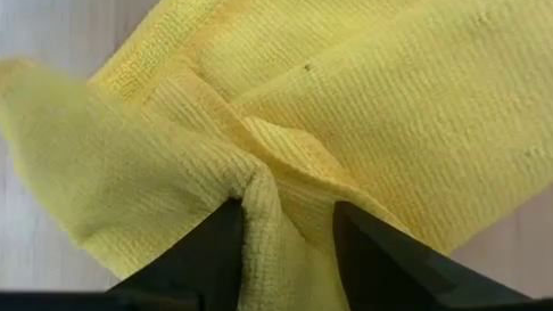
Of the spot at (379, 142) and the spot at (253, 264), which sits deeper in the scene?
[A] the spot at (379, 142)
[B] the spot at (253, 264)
[A]
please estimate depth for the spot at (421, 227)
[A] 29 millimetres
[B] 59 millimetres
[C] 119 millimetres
[C]
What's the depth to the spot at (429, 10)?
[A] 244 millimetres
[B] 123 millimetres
[B]
